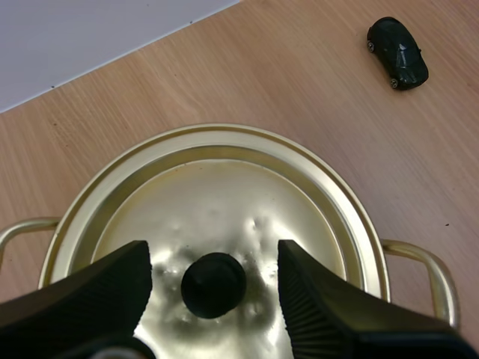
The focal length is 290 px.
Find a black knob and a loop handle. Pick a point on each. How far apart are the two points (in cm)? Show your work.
Black knob: at (213, 283), depth ≈ 11.5 cm
Loop handle: at (430, 269), depth ≈ 12.8 cm
Difference in the image plane ≈ 9.5 cm
Depth difference = 12.8 - 11.5 = 1.3 cm
Total distance = sqrt(difference in the image plane^2 + depth difference^2) = sqrt(9.5^2 + 1.3^2) = 9.6 cm
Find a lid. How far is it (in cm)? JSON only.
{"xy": [224, 186], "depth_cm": 16.1}
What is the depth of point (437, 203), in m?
0.227
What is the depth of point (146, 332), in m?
0.137
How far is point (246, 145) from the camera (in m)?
0.163
